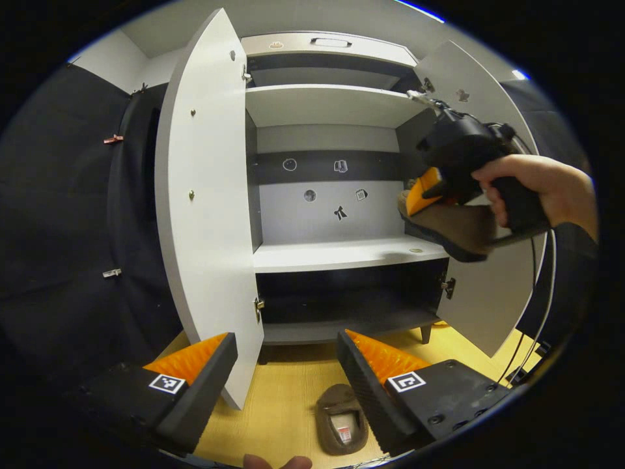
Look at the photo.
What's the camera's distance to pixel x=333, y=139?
62.8 cm.
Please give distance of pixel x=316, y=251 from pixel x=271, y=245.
15.0 cm.
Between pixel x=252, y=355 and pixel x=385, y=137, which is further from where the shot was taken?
Pixel x=385, y=137.
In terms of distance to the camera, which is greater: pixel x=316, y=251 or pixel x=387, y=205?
Pixel x=387, y=205.
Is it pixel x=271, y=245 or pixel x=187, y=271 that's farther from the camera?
Pixel x=271, y=245.
